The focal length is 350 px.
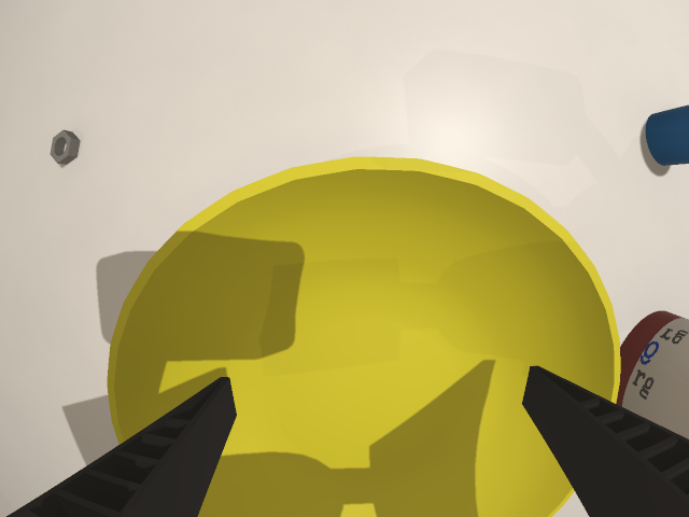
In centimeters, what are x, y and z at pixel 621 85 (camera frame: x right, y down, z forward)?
(12.9, -8.0, 11.1)

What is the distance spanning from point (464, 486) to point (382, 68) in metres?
0.17

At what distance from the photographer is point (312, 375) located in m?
0.12

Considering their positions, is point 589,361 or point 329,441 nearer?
point 589,361

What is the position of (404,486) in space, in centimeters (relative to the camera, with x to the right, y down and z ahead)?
(2.7, 10.2, 13.2)

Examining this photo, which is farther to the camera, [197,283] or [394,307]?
[394,307]

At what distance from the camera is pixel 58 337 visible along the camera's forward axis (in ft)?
0.42

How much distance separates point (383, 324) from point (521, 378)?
5.9 centimetres

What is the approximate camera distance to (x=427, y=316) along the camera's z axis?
0.12 metres

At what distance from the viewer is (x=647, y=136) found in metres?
0.11

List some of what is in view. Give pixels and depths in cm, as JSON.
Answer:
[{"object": "cylinder", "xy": [669, 136], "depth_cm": 9.9}, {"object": "bowl", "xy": [368, 340], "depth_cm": 12.2}, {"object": "nut", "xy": [60, 147], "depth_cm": 11.3}]

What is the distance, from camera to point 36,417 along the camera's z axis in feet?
0.45

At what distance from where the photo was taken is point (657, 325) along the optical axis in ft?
0.38

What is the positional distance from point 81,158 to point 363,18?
130 millimetres

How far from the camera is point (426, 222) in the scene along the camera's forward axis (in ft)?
0.32

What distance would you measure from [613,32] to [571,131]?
0.225ft

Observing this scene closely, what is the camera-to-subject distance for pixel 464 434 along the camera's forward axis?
0.13 metres

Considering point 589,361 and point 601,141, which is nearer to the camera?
point 589,361
